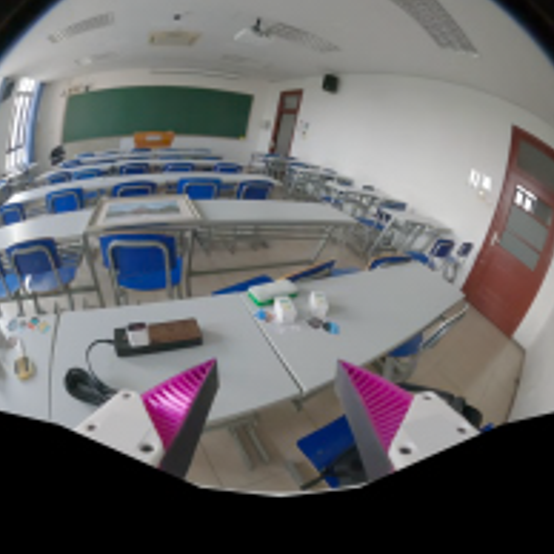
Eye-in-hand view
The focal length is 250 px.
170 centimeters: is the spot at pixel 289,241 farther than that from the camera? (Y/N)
Y
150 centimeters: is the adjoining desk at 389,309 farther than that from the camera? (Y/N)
N
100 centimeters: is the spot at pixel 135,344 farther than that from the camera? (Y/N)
N
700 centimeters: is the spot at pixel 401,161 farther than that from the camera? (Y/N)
N
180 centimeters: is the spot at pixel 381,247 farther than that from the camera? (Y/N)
Y
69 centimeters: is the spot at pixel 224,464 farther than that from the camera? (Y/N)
Y
